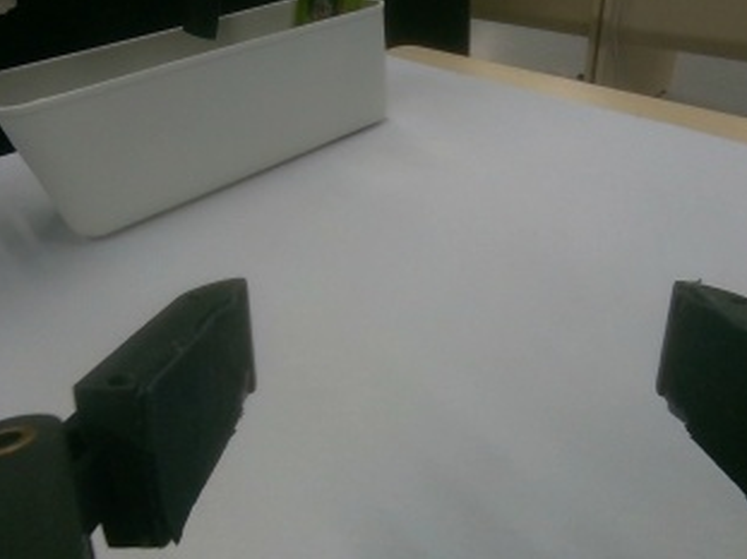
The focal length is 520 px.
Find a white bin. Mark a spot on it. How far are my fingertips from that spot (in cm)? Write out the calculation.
Where the fingertips would meet: pixel (449, 300), depth: about 11.2 cm
White bin: pixel (198, 116), depth: about 34.5 cm
Ahead = object depth - fingertip depth = 34.5 - 11.2 = 23.3 cm
Right of the fingertips: about -14.8 cm
Down from the fingertips: about -10.9 cm
Total distance = sqrt(ahead^2 + right^2 + down^2) = sqrt(23.3^2 + (-14.8)^2 + (-10.9)^2) = 29.7 cm
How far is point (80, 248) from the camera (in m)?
0.345
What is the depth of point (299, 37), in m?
0.365
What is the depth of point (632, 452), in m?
0.195
